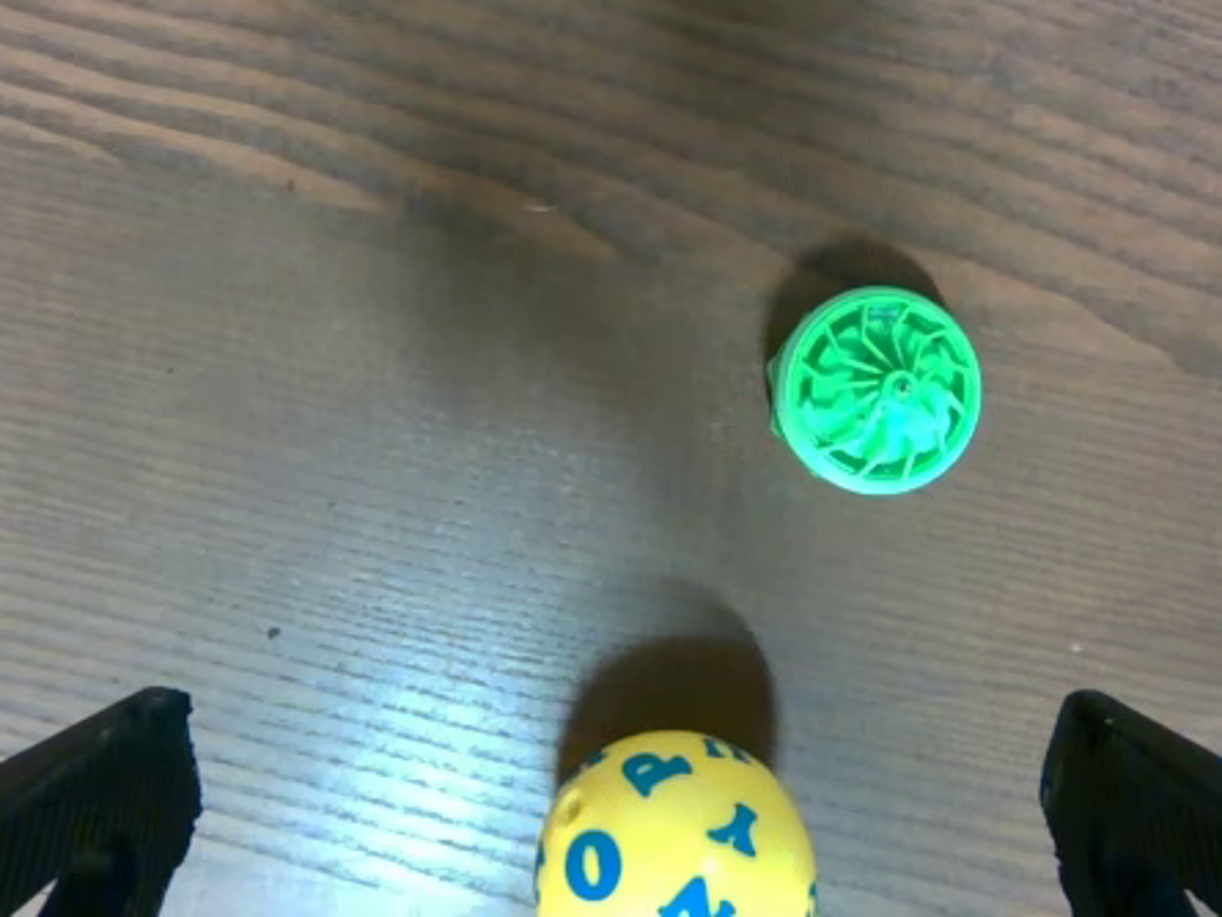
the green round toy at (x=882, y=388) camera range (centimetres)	22.0
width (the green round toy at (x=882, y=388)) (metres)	0.052
